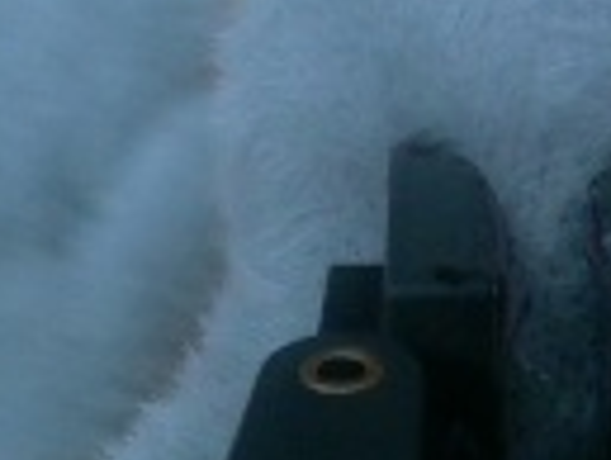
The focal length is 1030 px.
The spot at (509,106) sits 4.1 in from the camera.
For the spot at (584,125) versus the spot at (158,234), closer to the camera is the spot at (584,125).
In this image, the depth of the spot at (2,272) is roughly 7.8 in.
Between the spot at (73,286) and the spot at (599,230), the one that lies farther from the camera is the spot at (73,286).
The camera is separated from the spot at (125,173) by 8.3 in.
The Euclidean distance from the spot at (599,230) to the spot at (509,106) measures 0.8 in.
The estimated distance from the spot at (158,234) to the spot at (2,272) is 1.1 in.
